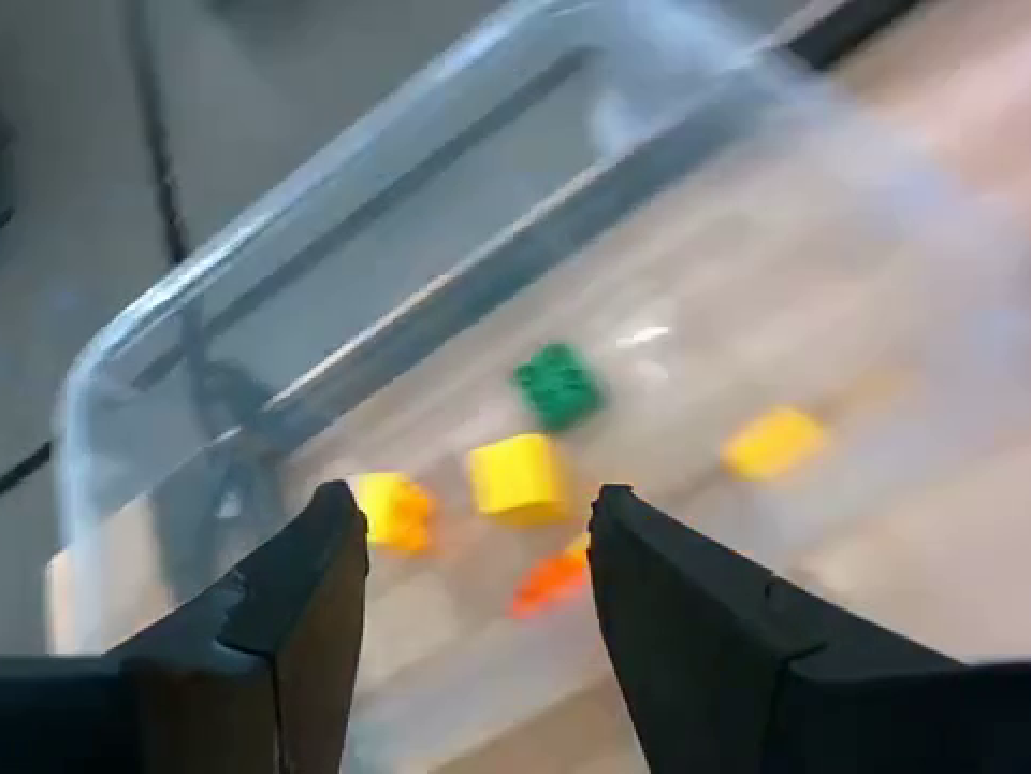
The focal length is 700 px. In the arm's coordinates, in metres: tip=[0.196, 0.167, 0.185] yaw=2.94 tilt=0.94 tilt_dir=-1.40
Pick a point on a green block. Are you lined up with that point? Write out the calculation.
Green block: at (557, 385)
Where the gripper would land if lowered straight down: (676, 669)
Offset right in the picture ≈ -0.027 m
Offset up in the picture ≈ 0.118 m
Picture right, in the arm's axes = (cos(yaw), sin(yaw)) = (cos(2.94), sin(2.94)) = (-0.980, 0.200)
Picture up, in the arm's axes = (-sin(yaw), cos(yaw)) = (-0.200, -0.980)
Move = offset right · picture right + offset up · picture up = -0.027 · (-0.980, 0.200) + 0.118 · (-0.200, -0.980) = (0.003, -0.121) m
New position = tip + move = (0.196, 0.167) + (0.003, -0.121) = (0.199, 0.046) m
Distance to move = √(0.003² + (-0.121)²) = 0.121 m
Lined up (within 0.02 m)? 0.121 ≥ 0.02, so no
